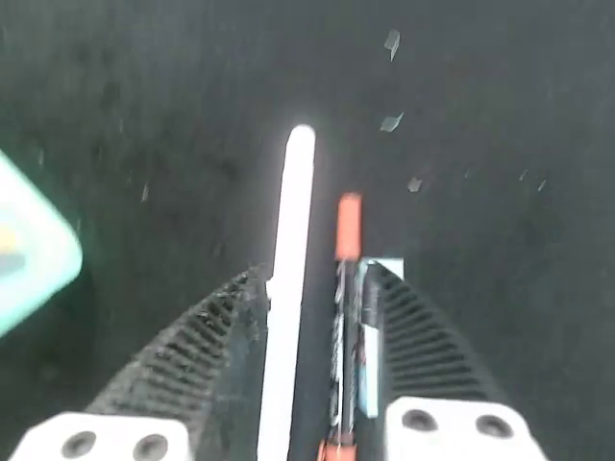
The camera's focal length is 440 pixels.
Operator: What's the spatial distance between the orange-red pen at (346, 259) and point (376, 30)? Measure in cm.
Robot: roughly 11.0 centimeters
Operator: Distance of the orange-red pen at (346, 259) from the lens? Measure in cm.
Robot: roughly 18.7 centimeters
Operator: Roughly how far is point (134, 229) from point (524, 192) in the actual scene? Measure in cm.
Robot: roughly 18.0 centimeters
